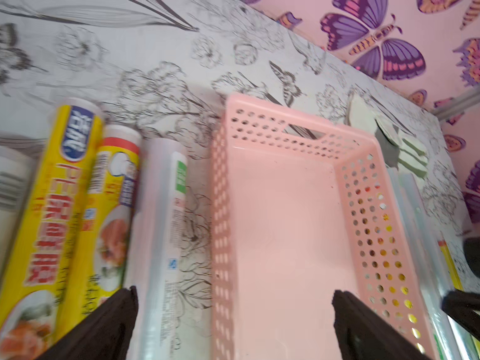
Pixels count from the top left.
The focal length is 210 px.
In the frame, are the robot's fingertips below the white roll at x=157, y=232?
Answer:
yep
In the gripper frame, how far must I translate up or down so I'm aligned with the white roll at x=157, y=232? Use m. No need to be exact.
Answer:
0.04 down
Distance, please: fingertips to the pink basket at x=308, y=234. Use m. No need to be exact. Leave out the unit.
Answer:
0.24
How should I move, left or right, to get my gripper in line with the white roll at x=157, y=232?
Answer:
left
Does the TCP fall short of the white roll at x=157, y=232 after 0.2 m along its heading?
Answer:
nope
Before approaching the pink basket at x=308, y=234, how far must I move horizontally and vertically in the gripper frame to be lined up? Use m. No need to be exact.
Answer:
0.11 to the right and 0.12 down
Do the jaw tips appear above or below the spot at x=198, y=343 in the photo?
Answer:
above
